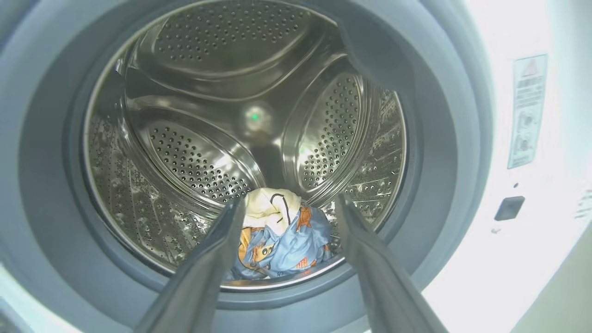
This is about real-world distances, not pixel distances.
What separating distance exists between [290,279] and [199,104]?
327 millimetres

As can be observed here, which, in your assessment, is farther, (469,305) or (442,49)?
(469,305)

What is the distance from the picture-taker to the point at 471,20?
0.369 ft

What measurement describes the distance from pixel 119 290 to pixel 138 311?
25 mm

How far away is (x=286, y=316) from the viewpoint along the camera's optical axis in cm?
24.4

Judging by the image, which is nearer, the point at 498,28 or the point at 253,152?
the point at 498,28

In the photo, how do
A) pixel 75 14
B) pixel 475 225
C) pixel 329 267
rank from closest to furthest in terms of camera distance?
pixel 75 14
pixel 475 225
pixel 329 267

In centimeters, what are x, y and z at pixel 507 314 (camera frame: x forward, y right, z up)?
(22.0, 22.0, -15.8)

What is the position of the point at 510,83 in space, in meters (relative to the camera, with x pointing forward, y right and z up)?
(0.132, 0.131, 0.047)

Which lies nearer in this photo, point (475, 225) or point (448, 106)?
point (448, 106)

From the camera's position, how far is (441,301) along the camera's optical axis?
22.4cm

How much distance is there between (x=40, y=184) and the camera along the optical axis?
12.7 cm

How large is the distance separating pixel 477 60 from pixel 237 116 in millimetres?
374

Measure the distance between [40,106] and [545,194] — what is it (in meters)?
0.34

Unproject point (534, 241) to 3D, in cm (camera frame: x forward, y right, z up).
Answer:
(18.9, 21.1, -7.0)

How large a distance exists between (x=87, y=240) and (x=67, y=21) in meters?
0.16

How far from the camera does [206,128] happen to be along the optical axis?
0.44 meters

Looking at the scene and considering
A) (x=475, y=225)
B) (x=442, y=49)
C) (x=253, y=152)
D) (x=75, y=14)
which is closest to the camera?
(x=75, y=14)

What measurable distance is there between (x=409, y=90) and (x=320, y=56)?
0.934 ft

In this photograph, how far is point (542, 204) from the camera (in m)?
0.18

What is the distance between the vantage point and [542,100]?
0.462 ft

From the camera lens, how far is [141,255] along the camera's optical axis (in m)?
0.23

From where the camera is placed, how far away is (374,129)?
0.47 metres
